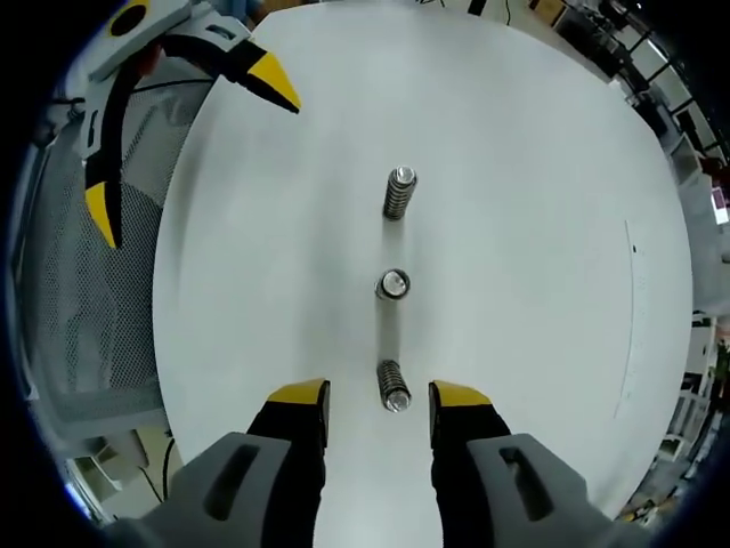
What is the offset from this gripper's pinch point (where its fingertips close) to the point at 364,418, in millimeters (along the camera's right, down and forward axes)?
(-12, 44, 37)

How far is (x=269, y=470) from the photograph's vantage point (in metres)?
0.04

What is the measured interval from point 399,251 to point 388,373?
8.5 centimetres

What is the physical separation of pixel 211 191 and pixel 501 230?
0.26 meters

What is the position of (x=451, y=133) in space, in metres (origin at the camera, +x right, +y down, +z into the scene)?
(0.070, -0.134, 0.184)

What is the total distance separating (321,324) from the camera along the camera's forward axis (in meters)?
0.17

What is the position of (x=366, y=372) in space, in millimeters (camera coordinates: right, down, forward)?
(-6, 67, 165)

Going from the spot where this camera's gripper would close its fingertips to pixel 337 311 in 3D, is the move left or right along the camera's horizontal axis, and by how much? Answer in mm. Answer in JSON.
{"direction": "left", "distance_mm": 31}

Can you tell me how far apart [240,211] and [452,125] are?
20.4 cm

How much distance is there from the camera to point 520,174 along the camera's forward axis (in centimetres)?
18.4

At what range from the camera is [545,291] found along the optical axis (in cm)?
17.6

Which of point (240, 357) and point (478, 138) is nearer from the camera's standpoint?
point (240, 357)

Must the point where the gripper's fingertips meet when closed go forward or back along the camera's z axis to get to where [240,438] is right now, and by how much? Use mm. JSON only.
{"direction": "back", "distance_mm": 71}

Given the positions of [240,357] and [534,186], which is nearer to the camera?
[240,357]

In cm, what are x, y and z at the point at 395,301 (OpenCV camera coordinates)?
(1.5, 1.6, 17.0)

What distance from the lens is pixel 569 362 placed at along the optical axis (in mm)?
172

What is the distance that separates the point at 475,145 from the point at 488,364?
191 mm

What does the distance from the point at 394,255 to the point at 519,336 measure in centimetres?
12.5

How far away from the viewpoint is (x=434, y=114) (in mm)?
185

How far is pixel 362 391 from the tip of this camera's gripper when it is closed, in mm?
45

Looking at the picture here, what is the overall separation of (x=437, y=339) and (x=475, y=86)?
0.28 metres

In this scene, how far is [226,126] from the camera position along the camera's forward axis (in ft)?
0.59

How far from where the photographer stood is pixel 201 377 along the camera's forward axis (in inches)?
6.25

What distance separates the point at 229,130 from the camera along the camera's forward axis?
17.8 cm
